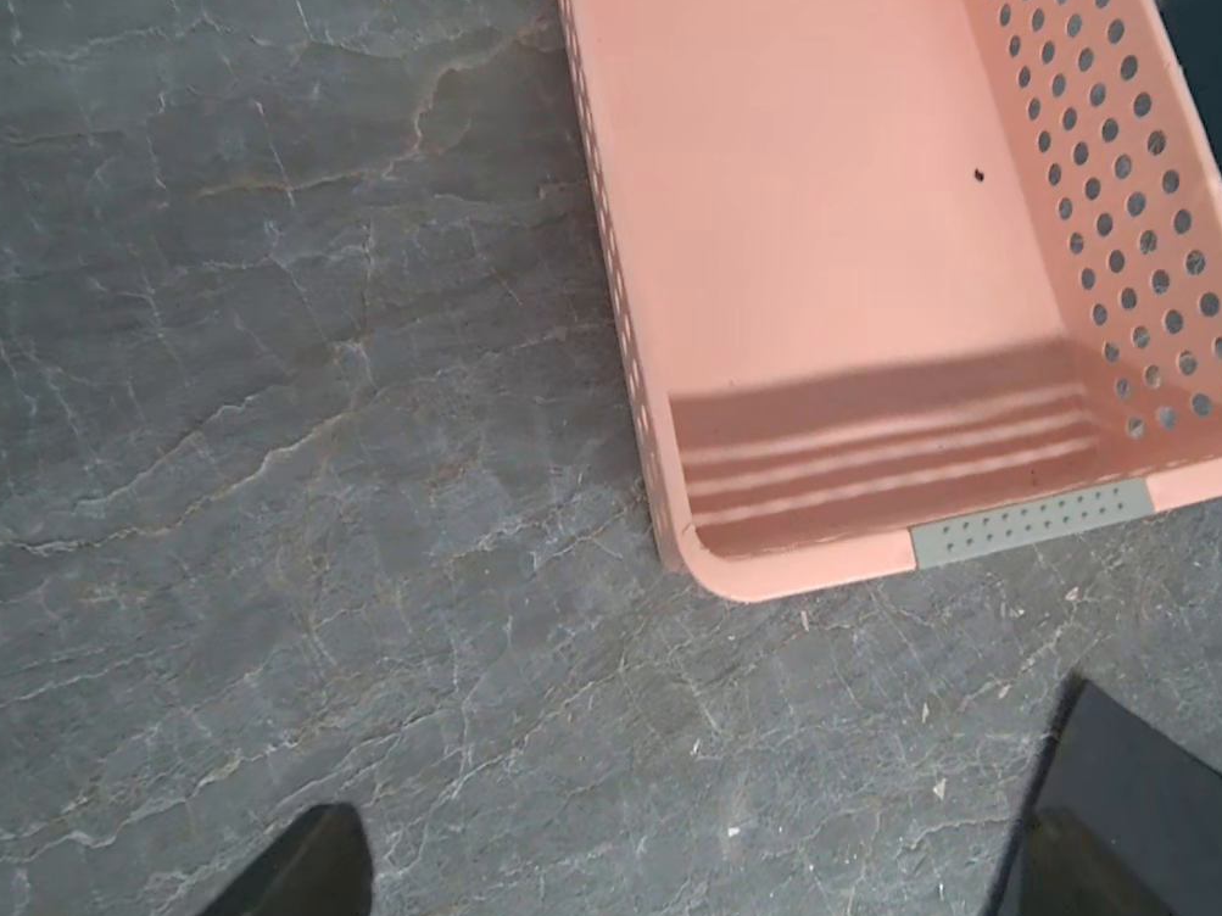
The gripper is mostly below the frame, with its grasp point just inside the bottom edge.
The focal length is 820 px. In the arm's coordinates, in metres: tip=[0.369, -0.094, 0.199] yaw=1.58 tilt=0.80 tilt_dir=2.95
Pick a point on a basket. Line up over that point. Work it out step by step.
Basket: at (944, 331)
Where the gripper would land: (566, 742)
Gap right in the picture ~ 0.150 m
Gap up in the picture ~ 0.145 m
Picture right, in the arm's axes = (cos(yaw), sin(yaw)) = (cos(1.58), sin(1.58)) = (-0.009, 1.000)
Picture up, in the arm's axes = (-sin(yaw), cos(yaw)) = (-1.000, -0.009)
Move = gap right * picture right + gap up * picture up = 0.150 * (-0.009, 1.000) + 0.145 * (-1.000, -0.009) = (-0.146, 0.149) m
Target = tip + move = (0.369, -0.094) + (-0.146, 0.149) = (0.223, 0.055) m
Length of the move = sqrt((-0.146)**2 + 0.149**2) = 0.209 m
Lined up to begin with (within 0.02 m)? 0.209 >= 0.02, so no
